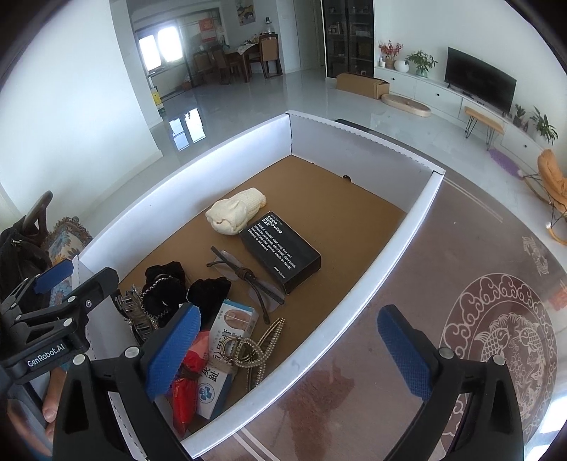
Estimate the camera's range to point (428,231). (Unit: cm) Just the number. 29.0
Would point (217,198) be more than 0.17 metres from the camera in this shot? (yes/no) Yes
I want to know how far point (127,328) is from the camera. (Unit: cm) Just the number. 23.4
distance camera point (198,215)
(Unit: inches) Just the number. 13.6
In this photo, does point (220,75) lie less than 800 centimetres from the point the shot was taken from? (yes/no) Yes
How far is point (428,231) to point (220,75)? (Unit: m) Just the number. 4.608
